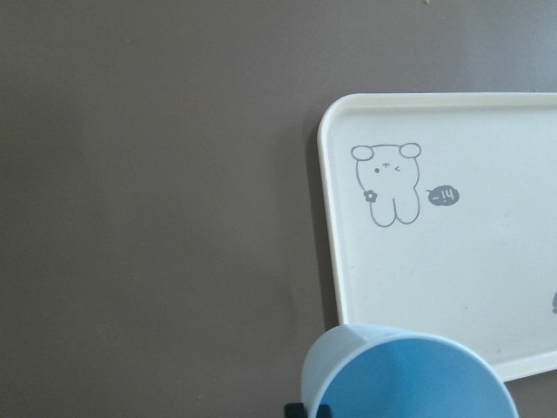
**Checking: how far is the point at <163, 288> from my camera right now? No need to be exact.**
26 centimetres.

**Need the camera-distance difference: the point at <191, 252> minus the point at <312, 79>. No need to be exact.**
-4 centimetres.

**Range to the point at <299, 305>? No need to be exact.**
28 centimetres.

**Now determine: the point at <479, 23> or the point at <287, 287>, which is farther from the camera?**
The point at <479, 23>.

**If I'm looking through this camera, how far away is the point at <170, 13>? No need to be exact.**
28 centimetres.

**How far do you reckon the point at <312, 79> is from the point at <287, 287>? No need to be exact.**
16 centimetres.

